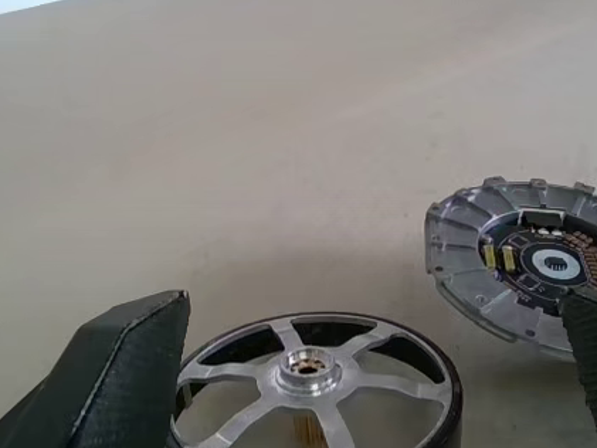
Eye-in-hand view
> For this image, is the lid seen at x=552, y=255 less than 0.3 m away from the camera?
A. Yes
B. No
A
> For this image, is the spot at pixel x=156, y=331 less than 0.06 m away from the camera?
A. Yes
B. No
B
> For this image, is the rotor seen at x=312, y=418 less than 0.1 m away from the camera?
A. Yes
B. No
B
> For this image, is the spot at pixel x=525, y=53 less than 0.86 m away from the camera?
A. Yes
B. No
A
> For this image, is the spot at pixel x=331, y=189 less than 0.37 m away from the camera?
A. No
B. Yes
B
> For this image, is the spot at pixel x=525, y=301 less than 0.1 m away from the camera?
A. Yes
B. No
B
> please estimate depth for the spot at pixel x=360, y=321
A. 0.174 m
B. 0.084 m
A
